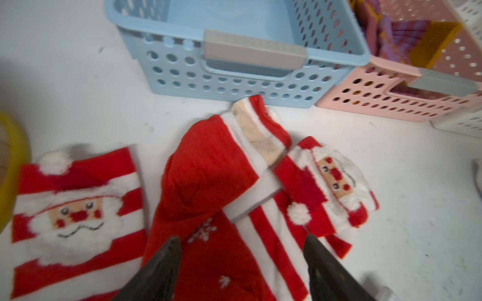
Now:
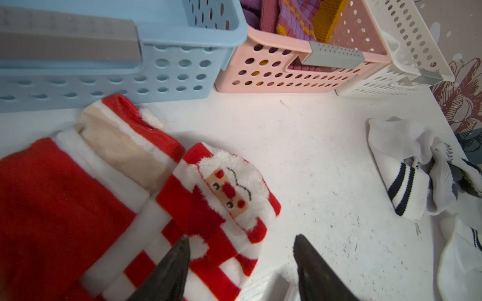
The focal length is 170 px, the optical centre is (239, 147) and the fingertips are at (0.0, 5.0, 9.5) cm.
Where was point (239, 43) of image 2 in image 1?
[364, 63]
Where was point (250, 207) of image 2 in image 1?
[355, 192]
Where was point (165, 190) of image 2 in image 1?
[281, 164]
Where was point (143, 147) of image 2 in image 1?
[263, 134]
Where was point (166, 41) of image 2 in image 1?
[321, 58]
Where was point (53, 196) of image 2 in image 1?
[219, 150]
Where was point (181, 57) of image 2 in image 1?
[314, 72]
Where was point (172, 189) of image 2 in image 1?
[287, 165]
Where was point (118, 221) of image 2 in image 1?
[249, 178]
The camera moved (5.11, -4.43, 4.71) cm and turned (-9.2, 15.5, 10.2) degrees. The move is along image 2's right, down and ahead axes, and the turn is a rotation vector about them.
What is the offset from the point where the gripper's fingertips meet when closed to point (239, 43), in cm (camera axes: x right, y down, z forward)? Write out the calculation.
Match in image 1: (364, 63)
Lens distortion: small
Corrected for the turn = (364, 63) rotated by (9.2, -15.5, -10.2) degrees = (295, 24)
Disparity in x = 295 − 239 = 56 px
Pixels from centre = 295 − 239 = 56 px
Depth = (focal length × move right − pixels from centre × move ahead) ÷ disparity = (170 × 5.11 − 56 × 4.71) ÷ 56 = (868.7 − 263.76) ÷ 56 = 604.94 ÷ 56 = 10.8 cm
Right of the camera ≈ 0.0 cm
Down from the camera ≈ -6.2 cm
Offset = (right, down, depth) − fingertips = (0.0, -6.2, 10.8) − (0.0, 5.0, 9.5) = (0.0, -11.2, 1.3) cm
Is that point where the fingertips would close? no
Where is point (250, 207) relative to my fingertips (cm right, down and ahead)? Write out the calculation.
Match in image 1: (355, 192)
Lens distortion: small
Corrected for the turn = (355, 192) rotated by (9.2, -15.5, -10.2) degrees = (298, 146)
Disparity in y = 146 − 207 = -61 px
Pixels from centre = 146 − 147 = -1 px
Depth = (focal length × move down − pixels from centre × move ahead) ÷ disparity = (170 × (-4.43) − (-1) × 4.71) ÷ (-61) = (-753.1 − (-4.71)) ÷ (-61) = -748.39 ÷ (-61) = 12.3 cm
Right of the camera ≈ 0.8 cm
Down from the camera ≈ 4.1 cm
Offset = (right, down, depth) − fingertips = (0.8, 4.1, 12.3) − (0.0, 5.0, 9.5) = (0.8, -0.9, 2.8) cm
Is that point where the fingertips would close? no
